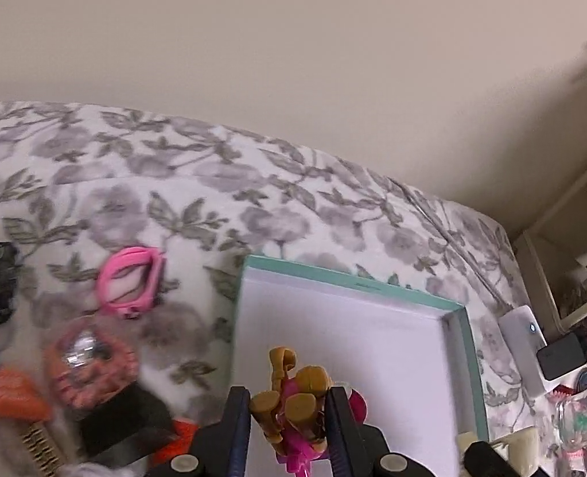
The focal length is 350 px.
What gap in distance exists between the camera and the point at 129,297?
0.844 ft

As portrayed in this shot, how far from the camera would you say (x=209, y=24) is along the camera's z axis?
0.37m

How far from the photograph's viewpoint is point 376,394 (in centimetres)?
27.0

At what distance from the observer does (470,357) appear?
0.30m

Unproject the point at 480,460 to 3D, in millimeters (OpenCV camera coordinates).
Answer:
(100, 109, 137)

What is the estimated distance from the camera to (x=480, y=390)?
0.903 ft

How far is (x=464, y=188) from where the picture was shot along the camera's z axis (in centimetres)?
53.7

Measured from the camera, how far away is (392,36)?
0.38 metres

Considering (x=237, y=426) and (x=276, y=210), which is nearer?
(x=237, y=426)

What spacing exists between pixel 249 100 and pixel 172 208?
19.9 centimetres

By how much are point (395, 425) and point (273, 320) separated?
13.7cm

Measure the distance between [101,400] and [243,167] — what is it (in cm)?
29.2

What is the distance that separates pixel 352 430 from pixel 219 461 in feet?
0.12

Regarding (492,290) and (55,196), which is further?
(492,290)

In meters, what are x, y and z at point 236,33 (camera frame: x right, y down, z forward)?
(-0.066, -0.255, 0.377)

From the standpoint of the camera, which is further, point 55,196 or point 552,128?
point 552,128

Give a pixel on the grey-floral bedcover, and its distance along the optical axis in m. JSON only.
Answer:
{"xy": [148, 182], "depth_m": 0.334}

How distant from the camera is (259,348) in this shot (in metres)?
0.26
